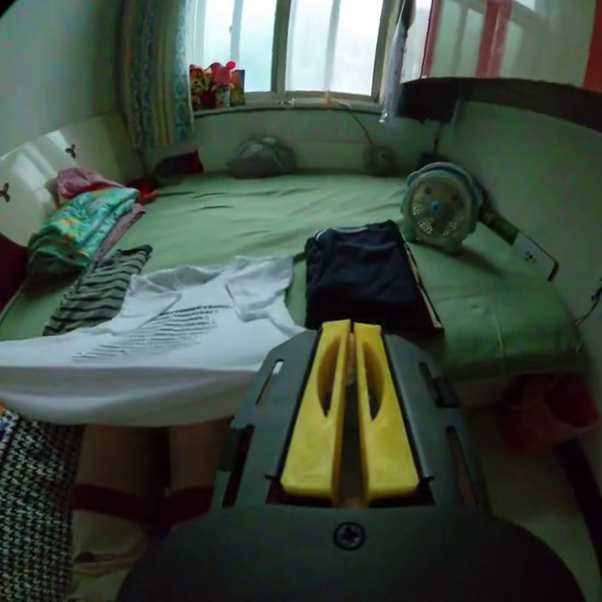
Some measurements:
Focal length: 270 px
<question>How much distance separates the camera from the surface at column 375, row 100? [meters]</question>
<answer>1.611 m</answer>
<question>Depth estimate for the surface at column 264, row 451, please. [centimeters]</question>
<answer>6.5 cm</answer>
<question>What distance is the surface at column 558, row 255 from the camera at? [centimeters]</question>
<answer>71.3 cm</answer>
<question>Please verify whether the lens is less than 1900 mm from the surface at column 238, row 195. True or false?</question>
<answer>True</answer>
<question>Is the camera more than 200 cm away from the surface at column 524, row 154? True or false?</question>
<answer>False</answer>
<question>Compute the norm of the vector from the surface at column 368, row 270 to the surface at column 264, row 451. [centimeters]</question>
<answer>54.9 cm</answer>
